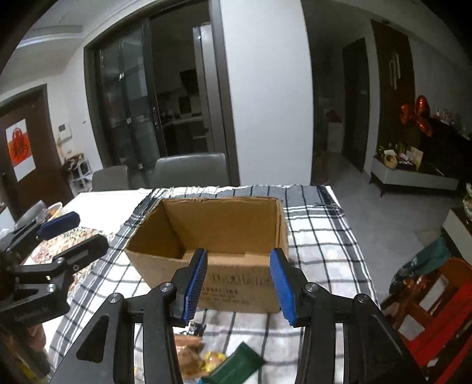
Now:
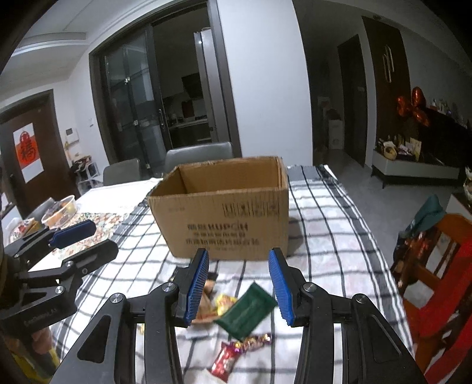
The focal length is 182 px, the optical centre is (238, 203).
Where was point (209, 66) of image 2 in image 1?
[207, 64]
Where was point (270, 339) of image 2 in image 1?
out of view
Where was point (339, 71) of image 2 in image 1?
[343, 73]
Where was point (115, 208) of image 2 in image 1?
[102, 223]
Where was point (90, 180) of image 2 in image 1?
[82, 179]
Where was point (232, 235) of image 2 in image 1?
[221, 295]
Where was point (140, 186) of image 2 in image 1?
[128, 197]
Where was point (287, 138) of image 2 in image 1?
[286, 144]
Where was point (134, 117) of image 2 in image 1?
[127, 114]
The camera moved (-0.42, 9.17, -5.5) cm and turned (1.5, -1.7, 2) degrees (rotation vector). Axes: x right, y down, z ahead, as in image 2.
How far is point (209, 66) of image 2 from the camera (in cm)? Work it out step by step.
Same point in image 1: (207, 64)
Lens distortion: too large to triangulate
Depth by eye ≈ 125.3 cm
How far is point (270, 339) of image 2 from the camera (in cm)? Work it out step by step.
Same point in image 1: out of view, so can't triangulate
Depth by eye ≈ 19.3 cm
